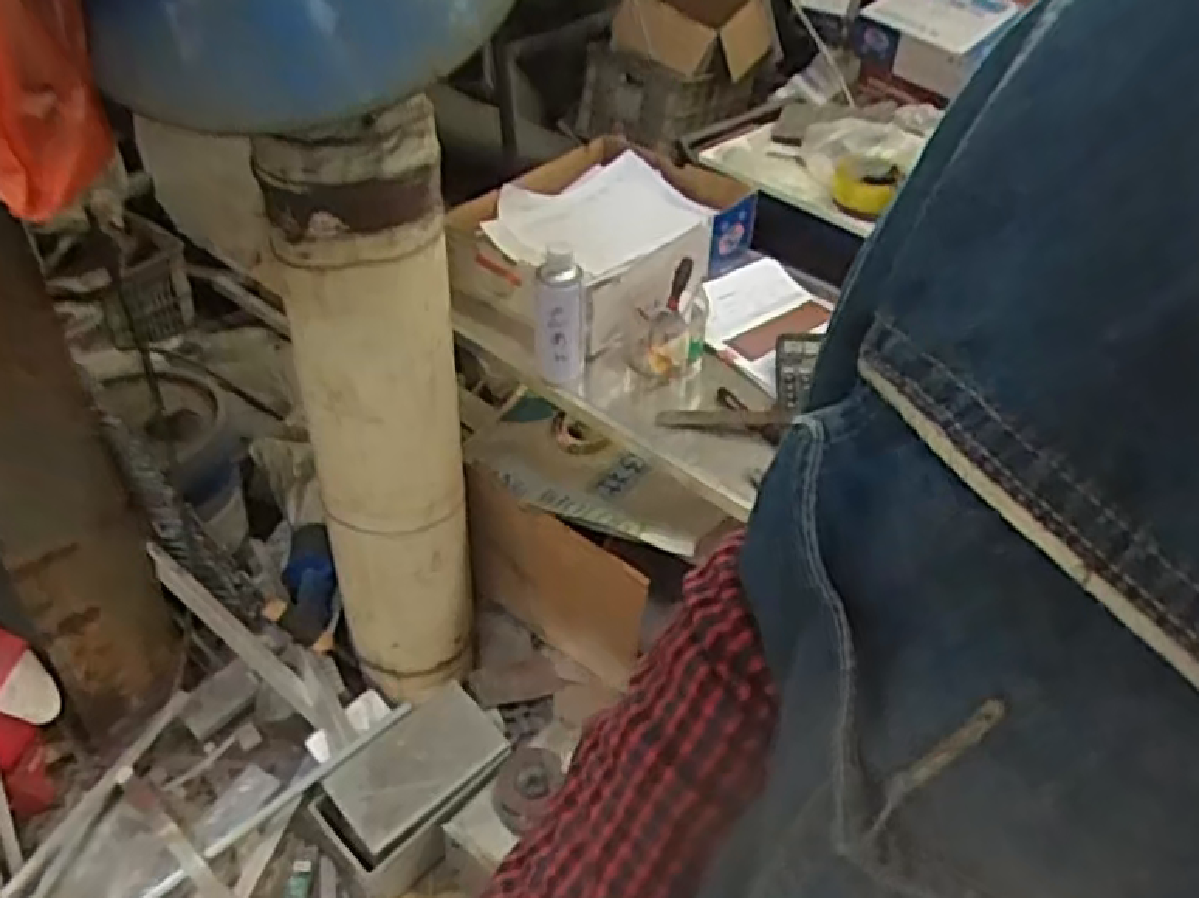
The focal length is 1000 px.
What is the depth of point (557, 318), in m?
1.292
